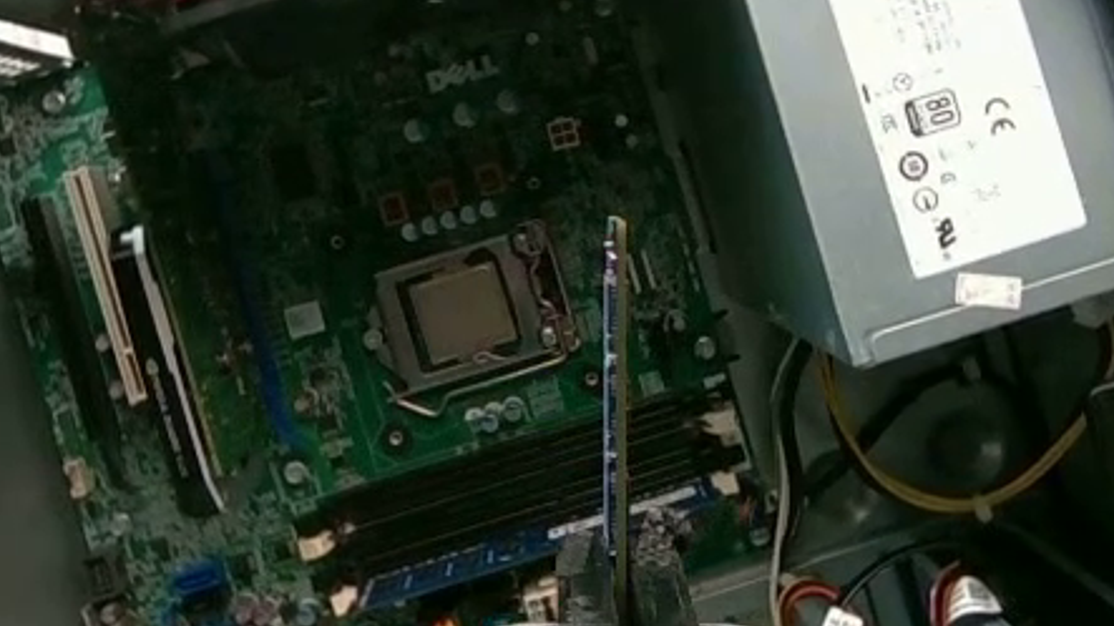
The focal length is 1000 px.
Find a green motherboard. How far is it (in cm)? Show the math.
Position in the image: (325, 431)
Opposite edges: (46, 398), (692, 234)
Apparent size = sqrt((692 - 46)**2 + (398 - 234)**2) = 666 px
Physical size ~ 24.4 cm
Distance from the camera = focal length * physical size / apparent size = 1000 * 24.4 / 666 = 36.6 cm
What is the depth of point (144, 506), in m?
0.362
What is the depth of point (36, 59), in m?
0.344
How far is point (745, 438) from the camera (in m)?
0.368
